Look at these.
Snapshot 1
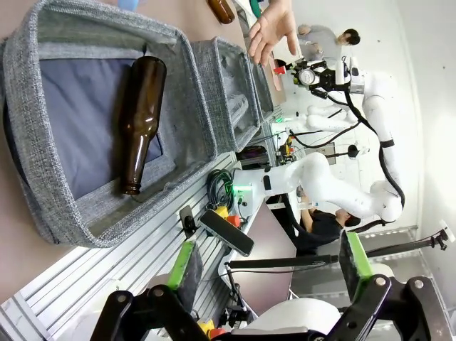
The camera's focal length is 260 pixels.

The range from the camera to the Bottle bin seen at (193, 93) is 40.1 centimetres.
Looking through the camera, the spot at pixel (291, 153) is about 246.9 centimetres away.
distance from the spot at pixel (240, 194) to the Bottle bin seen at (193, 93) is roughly 65.6 centimetres
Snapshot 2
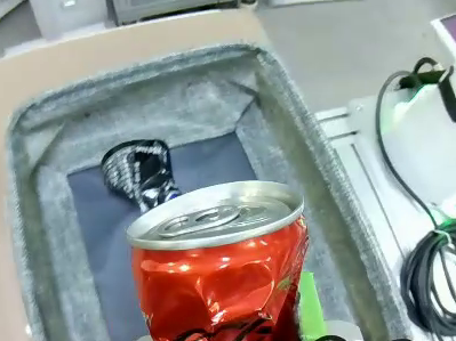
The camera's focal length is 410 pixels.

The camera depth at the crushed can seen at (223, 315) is 10.5 centimetres.
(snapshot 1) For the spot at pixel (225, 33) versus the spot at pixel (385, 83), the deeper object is the spot at pixel (225, 33).
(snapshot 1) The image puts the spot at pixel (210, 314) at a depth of 73.0 centimetres.
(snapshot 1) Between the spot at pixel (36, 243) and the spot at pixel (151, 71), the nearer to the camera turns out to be the spot at pixel (36, 243).
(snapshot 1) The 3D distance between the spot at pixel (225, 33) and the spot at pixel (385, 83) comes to 57.2 centimetres.
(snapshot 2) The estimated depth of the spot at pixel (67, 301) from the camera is 28.6 centimetres.
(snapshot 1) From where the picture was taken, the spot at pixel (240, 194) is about 101.2 centimetres away.
